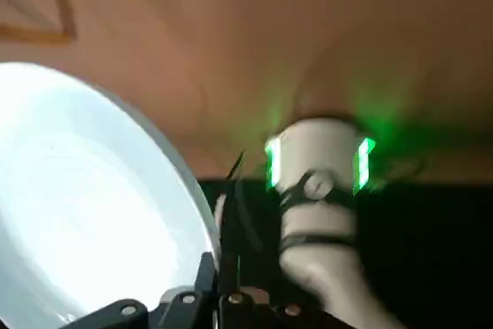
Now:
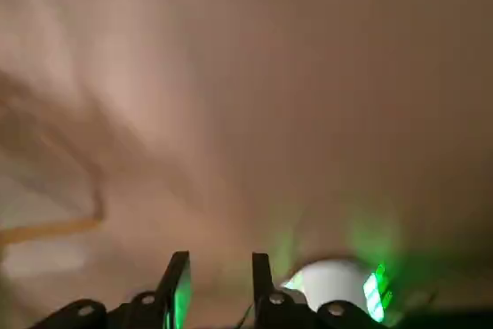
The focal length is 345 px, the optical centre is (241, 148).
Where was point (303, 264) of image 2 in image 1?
[296, 119]
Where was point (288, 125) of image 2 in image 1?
out of view
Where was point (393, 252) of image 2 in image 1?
[397, 116]
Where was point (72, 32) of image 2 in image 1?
out of view
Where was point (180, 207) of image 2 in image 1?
[164, 32]
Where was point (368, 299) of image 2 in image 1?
[357, 162]
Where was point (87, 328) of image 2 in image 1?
on the gripper
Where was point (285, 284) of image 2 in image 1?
[275, 139]
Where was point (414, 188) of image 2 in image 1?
[449, 38]
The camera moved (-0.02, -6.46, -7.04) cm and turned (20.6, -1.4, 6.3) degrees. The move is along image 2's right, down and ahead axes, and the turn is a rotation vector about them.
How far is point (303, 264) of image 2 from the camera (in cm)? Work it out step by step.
Same point in image 1: (296, 119)
Lens distortion: small
Without the rotation = (296, 119) rotated by (-20.6, 1.4, -6.3) degrees = (310, 239)
Shift in y = 239 - 264 = -25 px
Pixels from centre = 239 - 148 = 91 px
Depth = (focal length × move down - pixels from centre × move ahead) / shift = (345 × (-6.46) - 91 × (-7.04)) / (-25) = (-2228.7 - (-640.64)) / (-25) = -1588.06 / (-25) = 63.5 cm
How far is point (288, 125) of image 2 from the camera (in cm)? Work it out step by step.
Same point in image 1: out of view, so can't triangulate
Depth by eye ≈ 42.5 cm
